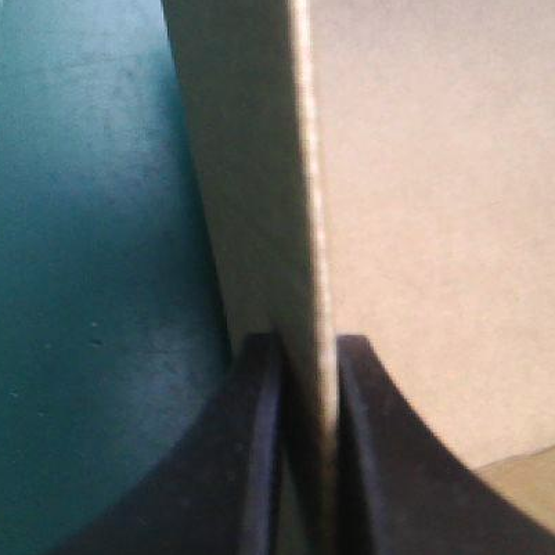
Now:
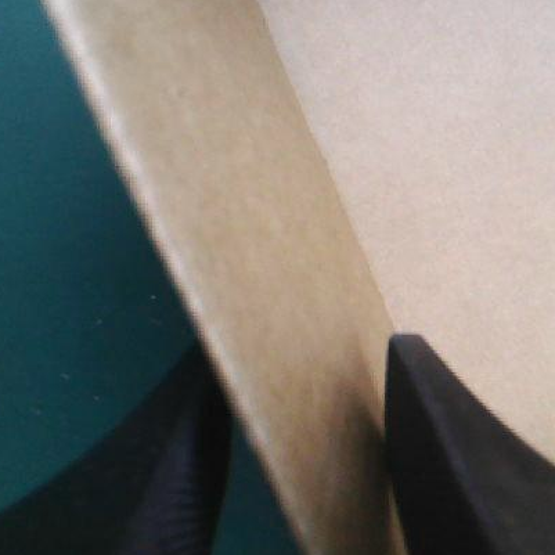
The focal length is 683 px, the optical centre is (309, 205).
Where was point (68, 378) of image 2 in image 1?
[16, 396]
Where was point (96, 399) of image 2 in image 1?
[40, 415]
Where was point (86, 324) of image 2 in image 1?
[36, 347]
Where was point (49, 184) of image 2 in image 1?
[14, 228]
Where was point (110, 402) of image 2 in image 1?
[52, 417]
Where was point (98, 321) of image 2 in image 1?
[47, 345]
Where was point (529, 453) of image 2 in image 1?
on the gripper
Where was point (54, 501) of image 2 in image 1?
on the gripper
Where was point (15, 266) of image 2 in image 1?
out of view
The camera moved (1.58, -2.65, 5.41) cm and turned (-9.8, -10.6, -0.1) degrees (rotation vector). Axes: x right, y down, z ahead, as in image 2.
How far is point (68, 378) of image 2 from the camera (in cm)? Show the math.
Same point in image 1: (16, 396)
Lens distortion: small
With the camera's turn undone = (16, 396) rotated by (9.8, 10.6, 0.1) degrees = (163, 267)
Parallax in y = 267 − 378 = -111 px
Pixels from centre = 267 − 205 = 62 px
Depth = (focal length × move down − pixels from centre × move ahead) ÷ parallax = (683 × (-2.65) − 62 × 5.41) ÷ (-111) = (-1809.95 − 335.42) ÷ (-111) = -2145.37 ÷ (-111) = 19.3 cm
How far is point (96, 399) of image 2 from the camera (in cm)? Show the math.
Same point in image 1: (40, 415)
Lens distortion: small
With the camera's turn undone = (40, 415) rotated by (9.8, 10.6, 0.1) degrees = (184, 284)
Parallax in y = 284 − 399 = -115 px
Pixels from centre = 284 − 205 = 79 px
Depth = (focal length × move down − pixels from centre × move ahead) ÷ parallax = (683 × (-2.65) − 79 × 5.41) ÷ (-115) = (-1809.95 − 427.39) ÷ (-115) = -2237.34 ÷ (-115) = 19.5 cm
